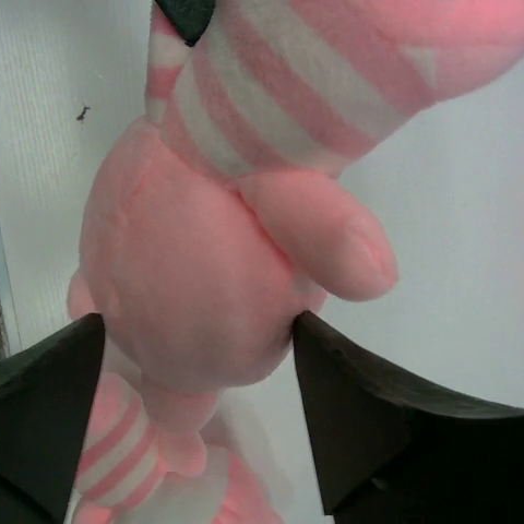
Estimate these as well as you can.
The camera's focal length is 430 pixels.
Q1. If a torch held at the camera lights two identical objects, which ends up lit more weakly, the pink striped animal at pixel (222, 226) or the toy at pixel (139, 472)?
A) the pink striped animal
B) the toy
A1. B) the toy

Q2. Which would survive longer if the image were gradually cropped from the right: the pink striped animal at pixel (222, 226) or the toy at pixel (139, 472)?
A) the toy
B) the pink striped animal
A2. A) the toy

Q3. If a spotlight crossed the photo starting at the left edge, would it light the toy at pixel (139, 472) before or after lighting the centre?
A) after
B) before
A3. B) before

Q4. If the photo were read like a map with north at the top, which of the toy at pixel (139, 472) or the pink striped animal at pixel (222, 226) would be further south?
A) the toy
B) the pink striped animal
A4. A) the toy

